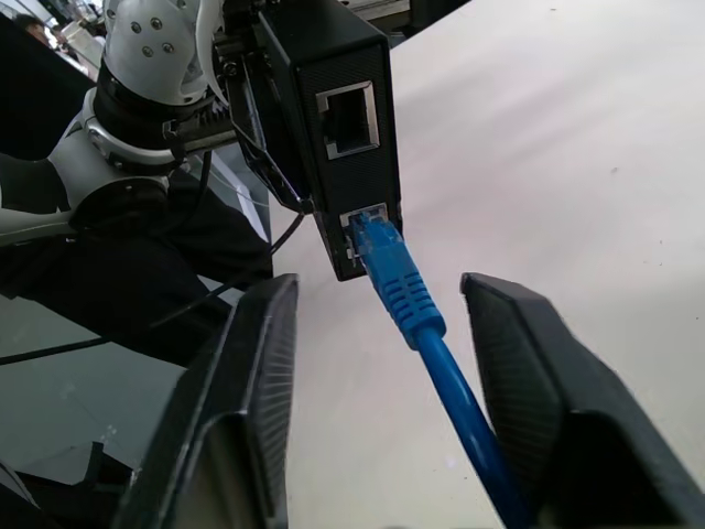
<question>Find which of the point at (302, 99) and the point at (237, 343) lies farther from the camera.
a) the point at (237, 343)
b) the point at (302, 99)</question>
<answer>b)</answer>
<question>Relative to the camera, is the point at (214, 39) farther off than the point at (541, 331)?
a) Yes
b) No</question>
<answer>a)</answer>
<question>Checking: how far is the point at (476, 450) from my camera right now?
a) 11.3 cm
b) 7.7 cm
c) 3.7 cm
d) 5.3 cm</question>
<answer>b)</answer>
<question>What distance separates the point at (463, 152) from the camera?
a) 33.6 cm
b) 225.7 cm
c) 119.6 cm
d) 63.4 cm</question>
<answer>a)</answer>
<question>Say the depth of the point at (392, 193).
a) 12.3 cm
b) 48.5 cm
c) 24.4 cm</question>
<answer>a)</answer>
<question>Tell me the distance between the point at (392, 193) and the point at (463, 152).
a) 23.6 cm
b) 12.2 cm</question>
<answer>a)</answer>
